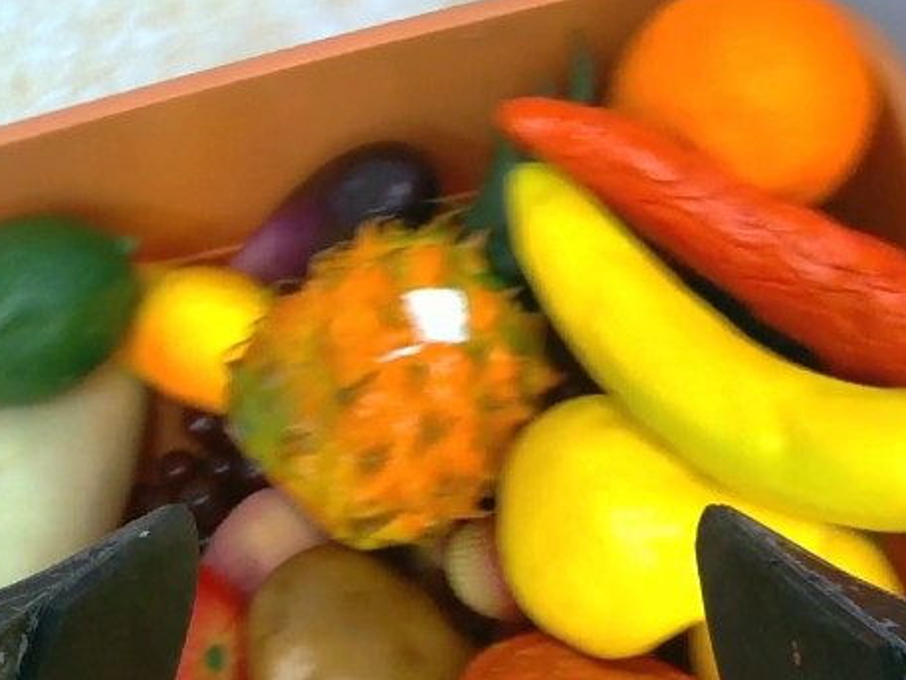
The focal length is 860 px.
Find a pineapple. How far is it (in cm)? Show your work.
Pixel: (389, 375)
Opposite edges: (292, 496), (496, 282)
Size in the image = sqrt((496 - 292)**2 + (496 - 282)**2) = 296 px
Real size ~ 9.1 cm
Depth = focal length * real size / size in the image = 860 * 9.1 / 296 = 26.4 cm
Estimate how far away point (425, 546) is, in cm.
30.3
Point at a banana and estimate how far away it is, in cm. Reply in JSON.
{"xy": [867, 458], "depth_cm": 19.7}
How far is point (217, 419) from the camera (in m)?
0.37
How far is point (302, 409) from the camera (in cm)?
25.3
